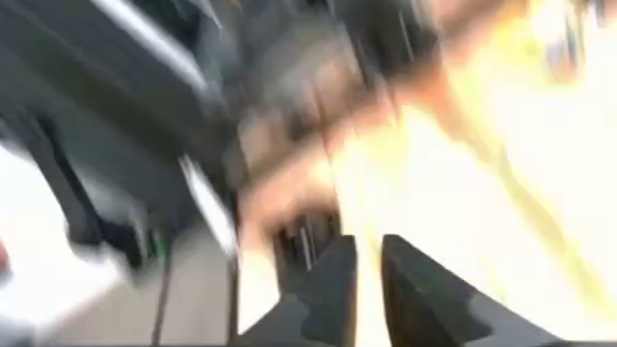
The scene depth at the point at 359,28 is 62 cm.
For the point at 530,220 versus the point at 340,293, the deeper object is the point at 530,220.
Comparing how far the point at 234,258 and the point at 348,329 are from the camera, the farther is the point at 234,258.
Taking depth into account, the point at 407,182 and the point at 348,329 are 45 cm apart.
Between the point at 407,182 and the point at 425,47, the one that comes first in depth is the point at 407,182.
The direct distance between the point at 425,47 and the point at 359,28 works out to 10 cm.
The distance of the point at 340,293 from the point at 530,220 is about 36 cm.
